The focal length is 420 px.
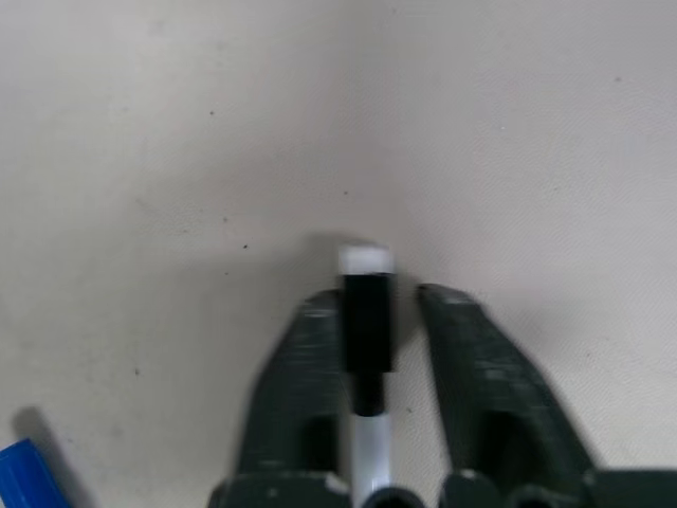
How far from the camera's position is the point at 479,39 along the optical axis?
4.31 inches

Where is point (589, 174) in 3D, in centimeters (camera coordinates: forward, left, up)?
(10.8, -6.6, 2.1)

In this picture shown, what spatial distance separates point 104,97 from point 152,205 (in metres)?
0.034

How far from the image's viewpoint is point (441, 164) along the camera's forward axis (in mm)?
109

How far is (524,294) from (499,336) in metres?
0.037

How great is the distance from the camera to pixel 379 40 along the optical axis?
11.1 centimetres

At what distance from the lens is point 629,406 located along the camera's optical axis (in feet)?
0.358

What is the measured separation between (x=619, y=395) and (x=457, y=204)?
0.219 ft

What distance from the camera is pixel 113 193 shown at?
0.115 metres

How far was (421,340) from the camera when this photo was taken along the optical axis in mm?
109

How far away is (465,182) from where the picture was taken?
109 millimetres

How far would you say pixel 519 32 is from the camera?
0.109 meters

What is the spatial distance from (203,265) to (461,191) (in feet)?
0.234

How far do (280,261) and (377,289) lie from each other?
29 millimetres

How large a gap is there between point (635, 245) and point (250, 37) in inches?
4.59

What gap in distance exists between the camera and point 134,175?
115 mm

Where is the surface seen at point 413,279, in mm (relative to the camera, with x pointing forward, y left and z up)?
(109, -19, -6)

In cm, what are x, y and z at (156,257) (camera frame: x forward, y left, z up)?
(11.4, 5.0, -0.1)
